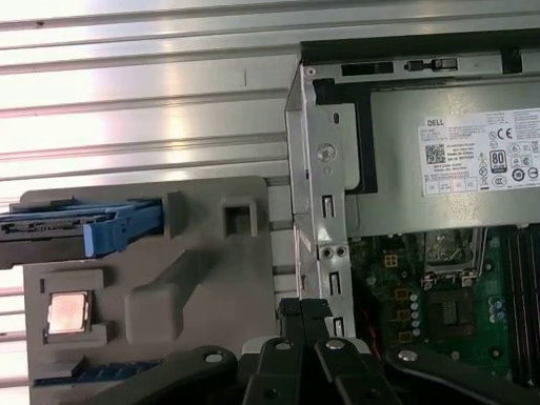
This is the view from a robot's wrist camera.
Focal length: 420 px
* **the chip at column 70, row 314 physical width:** 34 millimetres
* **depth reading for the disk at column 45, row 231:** 220 millimetres
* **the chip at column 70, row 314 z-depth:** 353 millimetres
